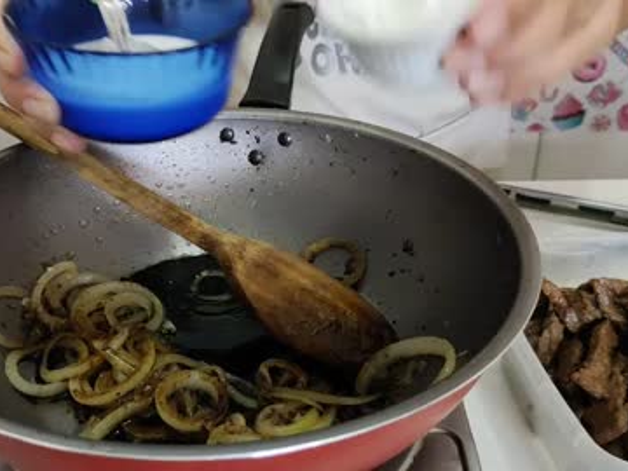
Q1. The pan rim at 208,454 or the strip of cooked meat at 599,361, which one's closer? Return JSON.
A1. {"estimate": "pan rim"}

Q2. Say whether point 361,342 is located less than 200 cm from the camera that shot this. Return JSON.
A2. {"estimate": true}

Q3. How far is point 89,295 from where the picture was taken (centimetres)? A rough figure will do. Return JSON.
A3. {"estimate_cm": 85}

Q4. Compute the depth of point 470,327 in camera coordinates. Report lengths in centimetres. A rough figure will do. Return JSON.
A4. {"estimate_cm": 81}

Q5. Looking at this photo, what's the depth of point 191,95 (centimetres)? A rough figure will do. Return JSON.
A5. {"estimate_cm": 75}

